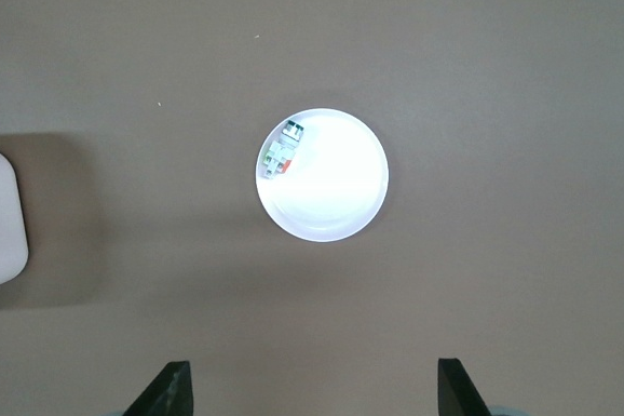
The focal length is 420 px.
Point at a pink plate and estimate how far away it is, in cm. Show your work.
Location: (340, 208)
Edge pixels: (274, 128), (370, 223)
Span in pixels = √((370 - 274)² + (223 - 128)²) = 135 px
Real span ≈ 18.6 cm
Depth = focal length · real span / span in pixels = 420 · 18.6 / 135 = 57.9 cm
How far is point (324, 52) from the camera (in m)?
0.573
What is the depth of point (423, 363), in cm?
63.1
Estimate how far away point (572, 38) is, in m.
0.564
